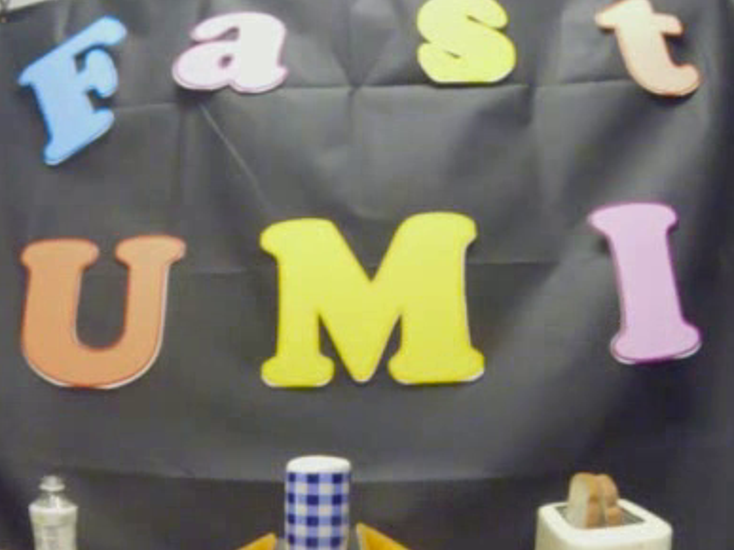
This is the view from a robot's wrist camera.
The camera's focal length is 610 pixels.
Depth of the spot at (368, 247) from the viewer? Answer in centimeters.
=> 98.0 cm
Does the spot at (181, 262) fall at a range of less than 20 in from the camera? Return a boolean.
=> False
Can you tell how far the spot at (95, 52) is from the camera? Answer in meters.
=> 1.121 m
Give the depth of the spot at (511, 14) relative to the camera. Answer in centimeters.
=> 113.1 cm
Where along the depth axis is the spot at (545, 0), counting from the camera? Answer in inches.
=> 45.1 in
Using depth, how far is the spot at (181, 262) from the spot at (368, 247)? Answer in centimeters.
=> 30.8 cm
